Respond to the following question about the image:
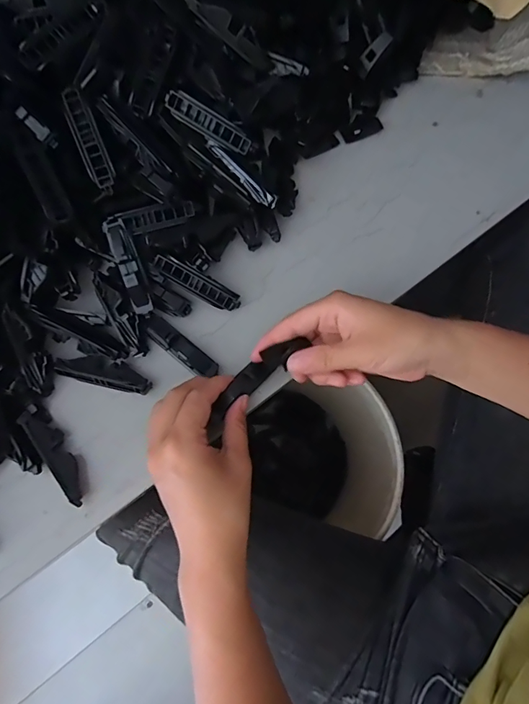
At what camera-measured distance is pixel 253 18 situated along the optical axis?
1.167 ft

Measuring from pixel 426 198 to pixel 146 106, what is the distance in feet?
0.86

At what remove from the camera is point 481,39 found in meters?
0.44

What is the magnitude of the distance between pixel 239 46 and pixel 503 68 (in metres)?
0.28

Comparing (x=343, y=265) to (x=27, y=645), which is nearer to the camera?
(x=343, y=265)

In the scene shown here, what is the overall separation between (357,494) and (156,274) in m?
0.50

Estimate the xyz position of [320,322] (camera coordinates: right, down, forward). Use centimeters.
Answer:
(4.1, -2.2, 30.9)

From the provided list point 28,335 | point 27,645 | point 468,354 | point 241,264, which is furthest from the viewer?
point 27,645

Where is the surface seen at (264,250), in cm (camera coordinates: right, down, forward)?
(0.0, -9.2, 37.6)

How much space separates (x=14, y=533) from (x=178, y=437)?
169 mm

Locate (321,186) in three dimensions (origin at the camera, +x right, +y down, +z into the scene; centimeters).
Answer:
(5.4, -15.8, 39.6)

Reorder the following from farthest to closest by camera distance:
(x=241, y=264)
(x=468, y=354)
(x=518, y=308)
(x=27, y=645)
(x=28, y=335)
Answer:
(x=27, y=645) > (x=518, y=308) > (x=241, y=264) > (x=28, y=335) > (x=468, y=354)

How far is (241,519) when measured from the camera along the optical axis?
0.894 ft

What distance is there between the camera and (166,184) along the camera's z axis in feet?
1.07

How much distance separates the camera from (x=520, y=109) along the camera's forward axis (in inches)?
16.70

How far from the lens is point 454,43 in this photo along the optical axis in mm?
444

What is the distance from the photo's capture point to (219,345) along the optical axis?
358 millimetres

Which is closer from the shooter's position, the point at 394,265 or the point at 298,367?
the point at 298,367

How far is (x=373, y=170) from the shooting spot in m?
0.40

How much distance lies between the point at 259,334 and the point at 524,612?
0.960 feet

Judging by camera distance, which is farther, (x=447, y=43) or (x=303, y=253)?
(x=447, y=43)

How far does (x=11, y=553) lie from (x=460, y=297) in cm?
52.9

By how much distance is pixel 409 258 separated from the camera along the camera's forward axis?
386 mm
